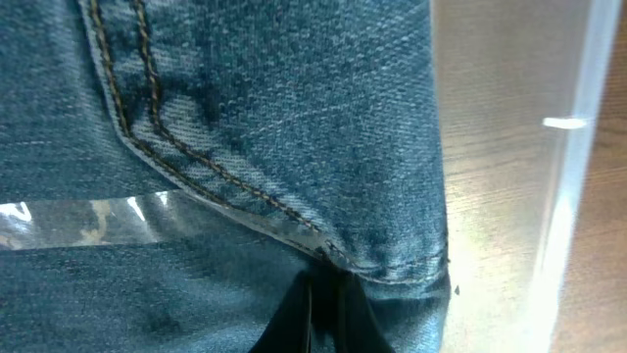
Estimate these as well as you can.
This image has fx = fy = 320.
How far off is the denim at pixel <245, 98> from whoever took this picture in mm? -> 161 mm.
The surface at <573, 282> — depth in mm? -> 262 mm.
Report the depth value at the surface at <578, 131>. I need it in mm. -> 220 mm.
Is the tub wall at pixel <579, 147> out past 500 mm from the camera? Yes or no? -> No.
